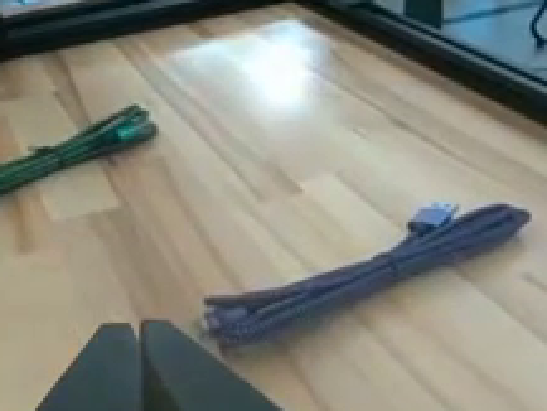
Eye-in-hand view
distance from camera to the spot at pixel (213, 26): 29.4in
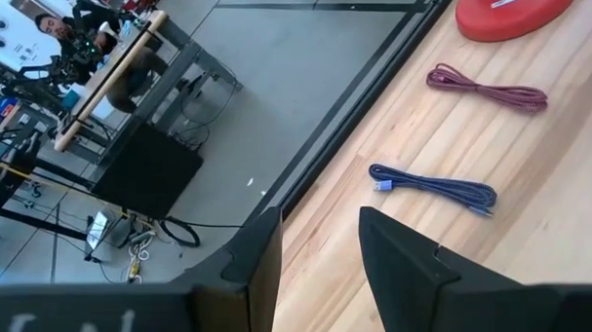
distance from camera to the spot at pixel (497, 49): 17.9in
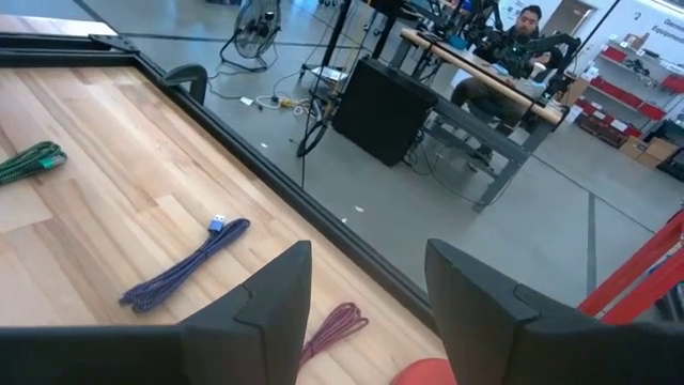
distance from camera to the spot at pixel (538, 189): 139.5in
